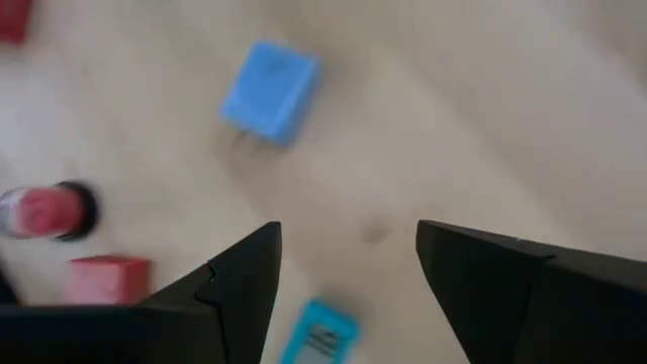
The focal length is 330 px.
Question: Distance of the spot at pixel (636, 134) from the lens? (Unit: centimetres) A rough figure will do.
Answer: 19 cm

Question: Distance of the spot at pixel (358, 55) from the lens? (Unit: centimetres) A rough figure will do.
Answer: 22 cm

Question: Camera-to-spot at pixel (381, 245) range? (Unit: centimetres) A rough figure will do.
Answer: 21 cm

Question: Give me the depth of the spot at pixel (493, 81). (Unit: centimetres) A rough figure will do.
Answer: 21 cm

